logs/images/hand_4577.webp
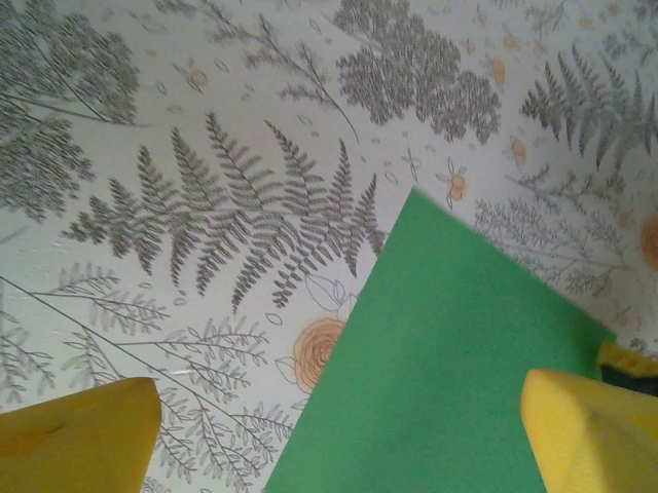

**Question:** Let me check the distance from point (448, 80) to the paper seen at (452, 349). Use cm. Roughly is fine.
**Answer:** 17 centimeters

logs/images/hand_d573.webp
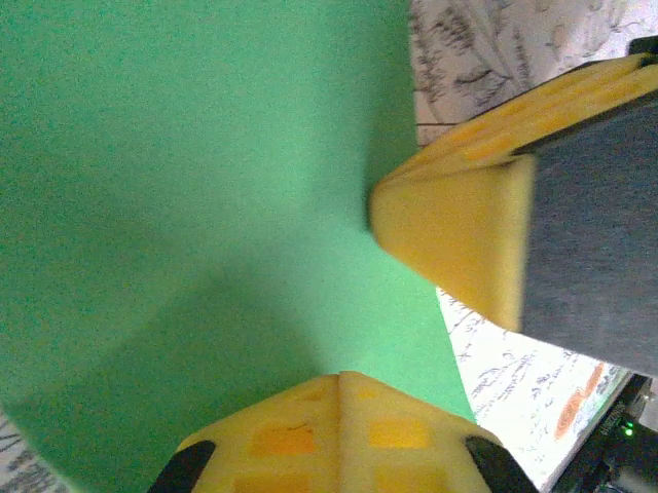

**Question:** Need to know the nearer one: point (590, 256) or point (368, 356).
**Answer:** Point (590, 256)

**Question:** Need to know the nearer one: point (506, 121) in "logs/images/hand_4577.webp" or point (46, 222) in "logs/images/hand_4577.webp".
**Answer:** Point (46, 222) in "logs/images/hand_4577.webp"

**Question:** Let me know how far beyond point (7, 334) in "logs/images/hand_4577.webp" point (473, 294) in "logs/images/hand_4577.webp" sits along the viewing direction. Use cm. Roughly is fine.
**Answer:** 8 centimeters

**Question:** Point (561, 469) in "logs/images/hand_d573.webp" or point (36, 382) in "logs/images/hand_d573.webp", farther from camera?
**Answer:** Point (561, 469) in "logs/images/hand_d573.webp"

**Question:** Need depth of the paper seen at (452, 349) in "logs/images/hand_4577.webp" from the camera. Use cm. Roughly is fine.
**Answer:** 24 centimeters

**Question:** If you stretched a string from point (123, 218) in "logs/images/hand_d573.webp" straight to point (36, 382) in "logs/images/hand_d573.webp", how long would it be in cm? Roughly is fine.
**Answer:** 3 centimeters

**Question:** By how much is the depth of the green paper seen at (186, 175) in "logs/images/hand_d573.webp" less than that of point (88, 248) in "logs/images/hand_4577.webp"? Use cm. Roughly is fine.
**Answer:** 11 centimeters

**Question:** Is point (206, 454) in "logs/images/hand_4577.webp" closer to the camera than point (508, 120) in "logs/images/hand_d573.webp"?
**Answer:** No

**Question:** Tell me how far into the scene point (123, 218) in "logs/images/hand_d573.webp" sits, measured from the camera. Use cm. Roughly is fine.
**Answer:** 6 centimeters

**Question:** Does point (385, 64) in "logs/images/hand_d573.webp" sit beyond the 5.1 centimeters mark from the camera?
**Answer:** Yes

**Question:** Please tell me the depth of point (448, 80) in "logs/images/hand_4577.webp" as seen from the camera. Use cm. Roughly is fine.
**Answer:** 26 centimeters

